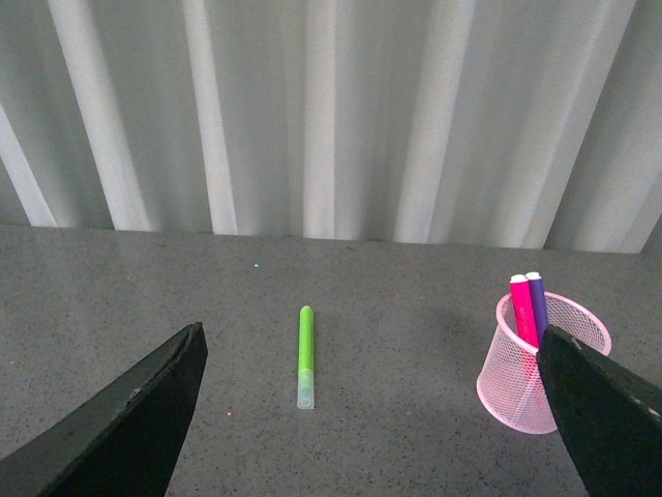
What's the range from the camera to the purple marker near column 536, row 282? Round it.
0.34 m.

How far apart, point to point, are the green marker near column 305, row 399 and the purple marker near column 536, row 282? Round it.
0.23 m.

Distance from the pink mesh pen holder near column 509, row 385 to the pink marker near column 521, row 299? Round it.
0.08 m.

